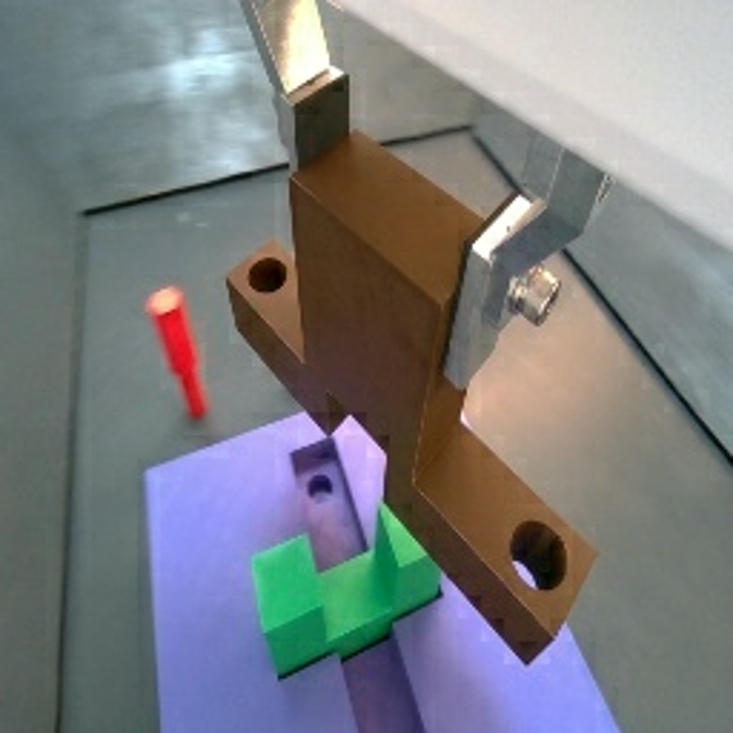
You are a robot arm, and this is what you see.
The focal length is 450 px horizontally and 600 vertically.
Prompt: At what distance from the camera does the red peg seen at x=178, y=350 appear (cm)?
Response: About 35 centimeters from the camera.

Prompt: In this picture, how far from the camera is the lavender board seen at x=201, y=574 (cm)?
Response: Its depth is about 28 centimeters.

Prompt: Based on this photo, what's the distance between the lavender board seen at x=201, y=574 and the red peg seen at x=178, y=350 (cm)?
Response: ~14 centimeters

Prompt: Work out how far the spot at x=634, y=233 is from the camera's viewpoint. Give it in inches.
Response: 19 inches or so.

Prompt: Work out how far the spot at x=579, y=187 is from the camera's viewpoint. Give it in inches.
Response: It's roughly 3 inches from the lens.

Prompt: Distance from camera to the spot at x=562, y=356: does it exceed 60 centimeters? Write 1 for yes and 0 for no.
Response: 0

